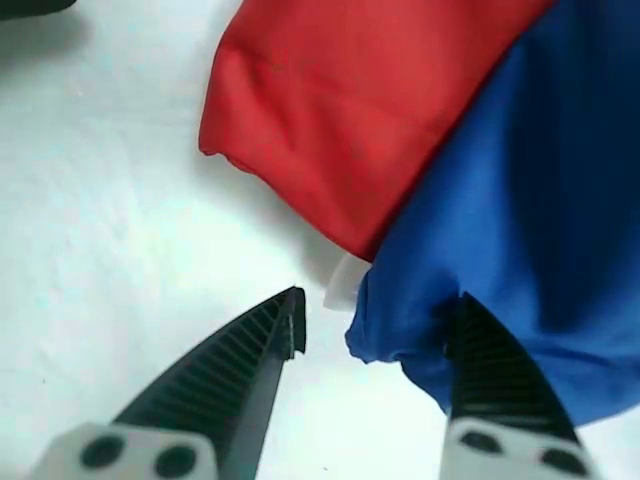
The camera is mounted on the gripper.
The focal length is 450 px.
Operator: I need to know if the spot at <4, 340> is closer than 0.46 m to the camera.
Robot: yep
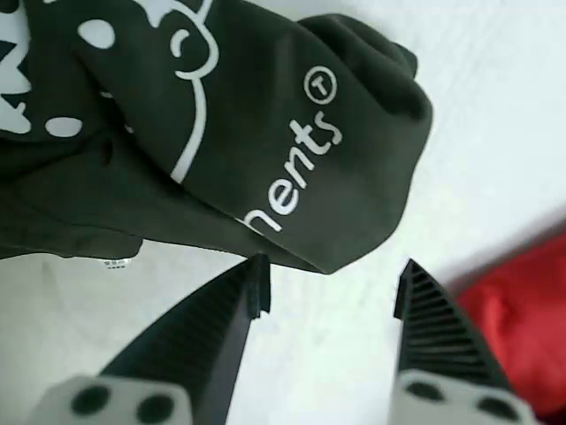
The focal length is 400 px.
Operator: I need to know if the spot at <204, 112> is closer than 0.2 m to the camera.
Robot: yep
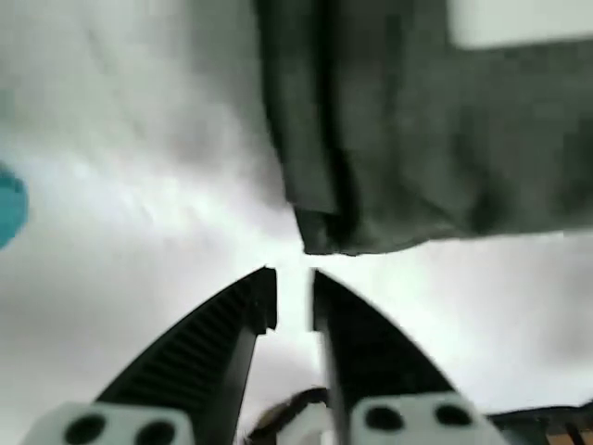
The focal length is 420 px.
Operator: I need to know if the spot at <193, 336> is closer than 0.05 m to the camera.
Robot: nope
